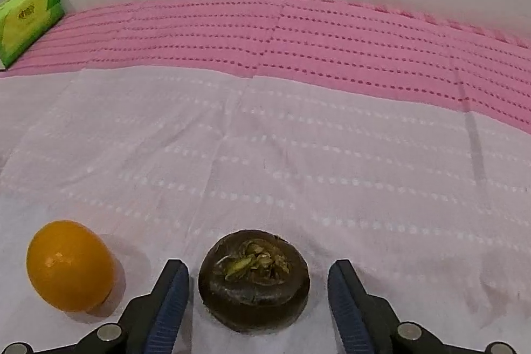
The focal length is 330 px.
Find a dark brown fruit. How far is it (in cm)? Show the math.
Location: (254, 279)
Edge pixels: (198, 286), (309, 275)
Apparent size = √((309 − 198)² + (286 − 275)²) = 112 px
Physical size ≈ 3.8 cm
Depth = focal length × physical size ÷ apparent size = 330 × 3.8 ÷ 112 = 11.2 cm
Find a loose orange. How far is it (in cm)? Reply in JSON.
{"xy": [69, 273], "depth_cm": 10.1}
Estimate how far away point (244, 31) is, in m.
0.252
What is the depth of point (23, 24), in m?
0.294
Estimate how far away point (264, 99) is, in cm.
19.2
